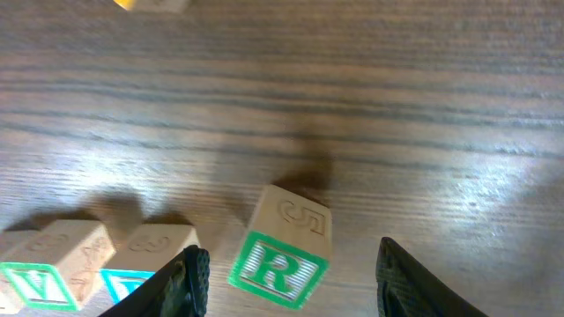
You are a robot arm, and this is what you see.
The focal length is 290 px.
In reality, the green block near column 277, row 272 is 30 mm wide.
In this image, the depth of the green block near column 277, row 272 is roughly 104 mm.
